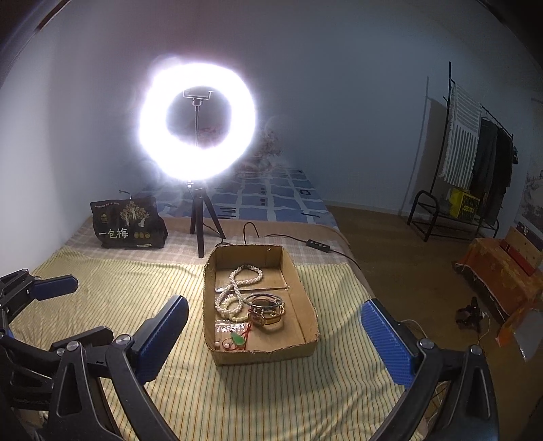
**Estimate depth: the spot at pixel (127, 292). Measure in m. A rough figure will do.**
Depth: 0.37m.

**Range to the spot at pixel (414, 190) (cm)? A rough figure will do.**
The depth is 179cm.

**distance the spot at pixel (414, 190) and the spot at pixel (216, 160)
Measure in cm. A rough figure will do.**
212cm

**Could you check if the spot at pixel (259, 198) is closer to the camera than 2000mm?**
yes

